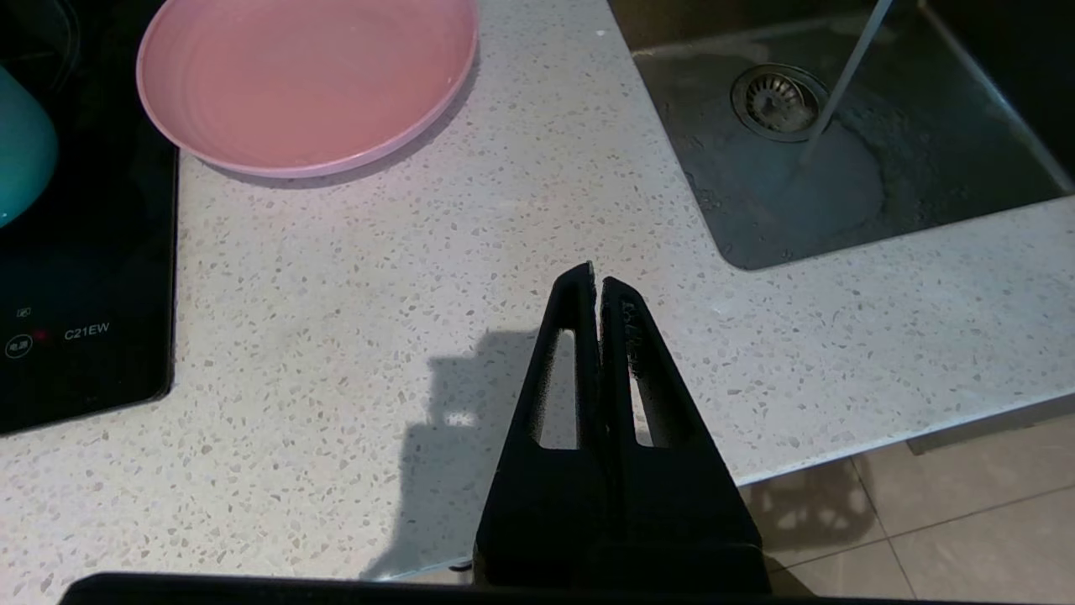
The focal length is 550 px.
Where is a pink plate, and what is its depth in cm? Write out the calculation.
Position in the image: (292, 86)
Endpoints: (138, 88), (458, 88)
Apparent size = 458 - 138 = 320 px
Actual size ≈ 18.1 cm
Distance from the camera = focal length · actual size / apparent size = 550 · 18.1 / 320 = 31.1 cm
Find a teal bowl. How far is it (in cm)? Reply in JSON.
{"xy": [28, 133], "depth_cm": 27.6}
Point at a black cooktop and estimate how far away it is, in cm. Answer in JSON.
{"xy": [87, 246], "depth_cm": 28.5}
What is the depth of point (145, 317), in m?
0.269
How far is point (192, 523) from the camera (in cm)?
23.1
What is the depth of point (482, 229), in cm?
29.1
